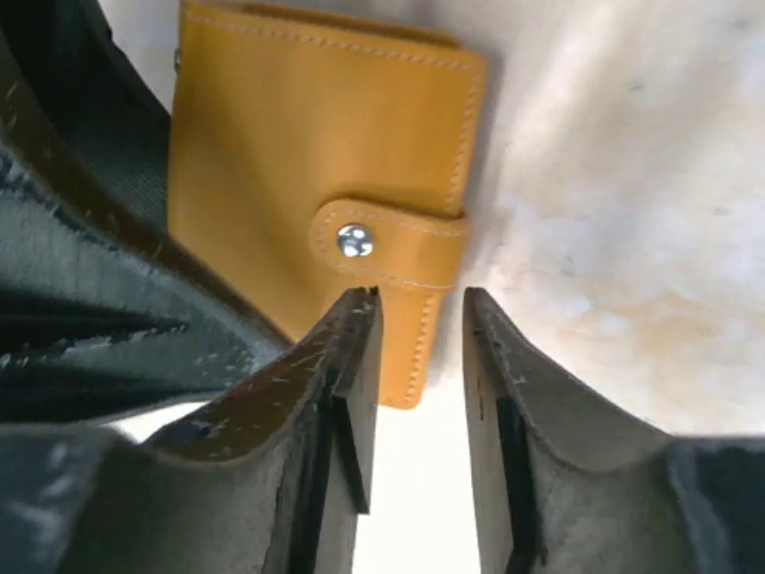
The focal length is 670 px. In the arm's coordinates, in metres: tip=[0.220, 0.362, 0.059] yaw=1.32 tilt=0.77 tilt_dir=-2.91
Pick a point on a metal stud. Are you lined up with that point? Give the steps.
Metal stud: pixel (354, 234)
Spot straight below the gripper: (465, 264)
Gap right in the image: about -0.025 m
Gap up in the image: about 0.009 m
Image right, in the arm's axes = (cos(yaw), sin(yaw)) = (cos(1.32), sin(1.32)) = (0.248, 0.969)
Image up, in the arm's axes = (-sin(yaw), cos(yaw)) = (-0.969, 0.248)
Move = gap right * image right + gap up * image up = -0.025 * (0.248, 0.969) + 0.009 * (-0.969, 0.248) = (-0.015, -0.022) m
New position = tip + move = (0.220, 0.362) + (-0.015, -0.022) = (0.205, 0.340) m
Distance to move = sqrt((-0.015)^2 + (-0.022)^2) = 0.027 m
Lined up (within 0.02 m)? 0.027 >= 0.02, so no
